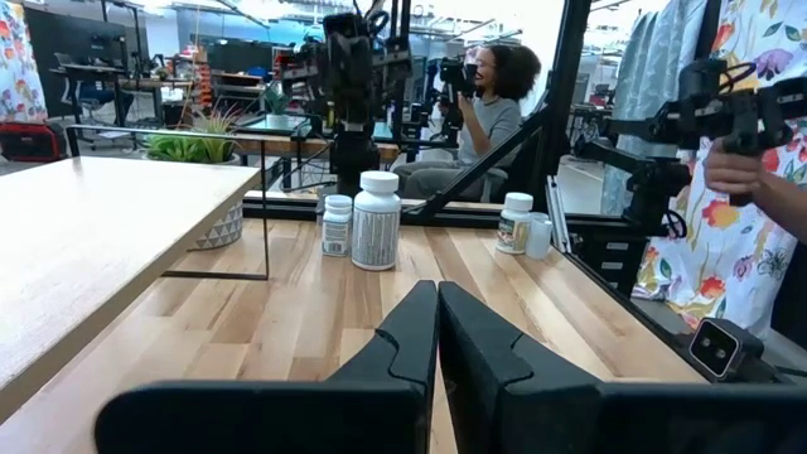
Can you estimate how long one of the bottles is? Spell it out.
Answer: Five inches.
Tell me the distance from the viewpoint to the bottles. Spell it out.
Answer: Twenty-two inches.
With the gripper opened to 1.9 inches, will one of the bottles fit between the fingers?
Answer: Nope.
